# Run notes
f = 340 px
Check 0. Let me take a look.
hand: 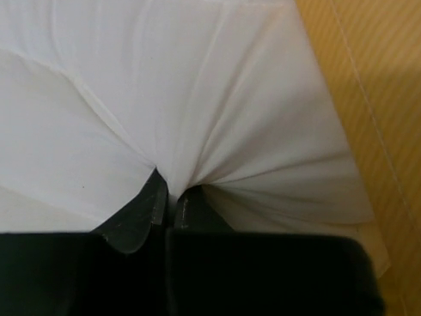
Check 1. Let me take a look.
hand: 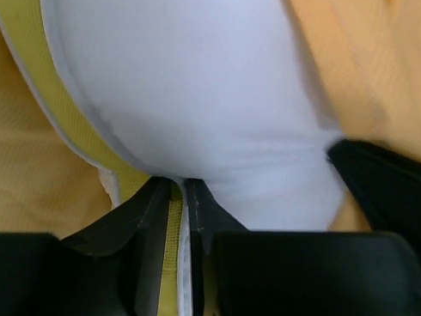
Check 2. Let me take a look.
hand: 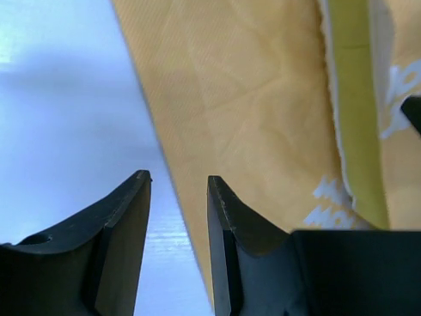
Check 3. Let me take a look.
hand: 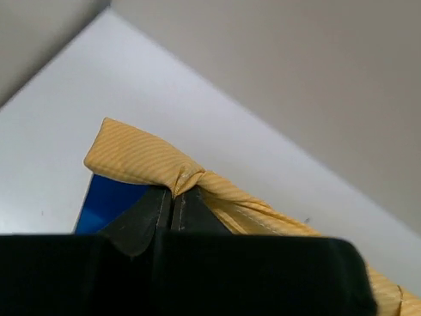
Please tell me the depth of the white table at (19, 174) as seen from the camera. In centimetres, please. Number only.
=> 46.3
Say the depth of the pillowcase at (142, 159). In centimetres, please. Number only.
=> 13.0
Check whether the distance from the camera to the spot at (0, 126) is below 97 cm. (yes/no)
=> Yes.
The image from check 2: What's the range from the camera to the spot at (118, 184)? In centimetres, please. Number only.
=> 22.4
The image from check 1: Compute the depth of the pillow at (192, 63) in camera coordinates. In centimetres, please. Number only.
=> 11.0
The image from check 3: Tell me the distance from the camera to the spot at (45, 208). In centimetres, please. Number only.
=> 46.4
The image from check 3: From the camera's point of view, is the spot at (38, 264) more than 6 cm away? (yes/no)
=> No.
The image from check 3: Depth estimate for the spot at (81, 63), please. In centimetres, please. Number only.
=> 55.3
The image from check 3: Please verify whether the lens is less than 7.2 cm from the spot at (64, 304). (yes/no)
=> Yes.
